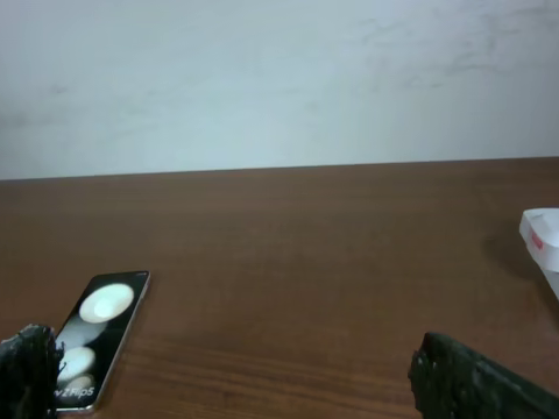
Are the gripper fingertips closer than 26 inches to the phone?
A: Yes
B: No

A

